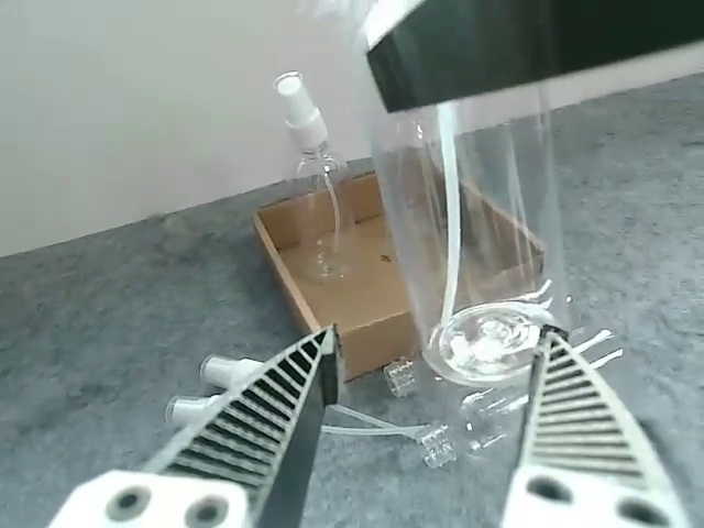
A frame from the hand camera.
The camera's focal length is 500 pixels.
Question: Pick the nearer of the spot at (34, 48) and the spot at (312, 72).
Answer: spot at (34, 48)

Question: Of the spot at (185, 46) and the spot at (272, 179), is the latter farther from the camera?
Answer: Yes.

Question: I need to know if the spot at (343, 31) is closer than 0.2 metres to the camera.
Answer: No.

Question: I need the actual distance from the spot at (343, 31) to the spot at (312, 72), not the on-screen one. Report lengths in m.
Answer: 0.042

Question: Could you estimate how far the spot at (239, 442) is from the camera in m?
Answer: 0.092

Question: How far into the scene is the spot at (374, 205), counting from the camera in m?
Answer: 0.400

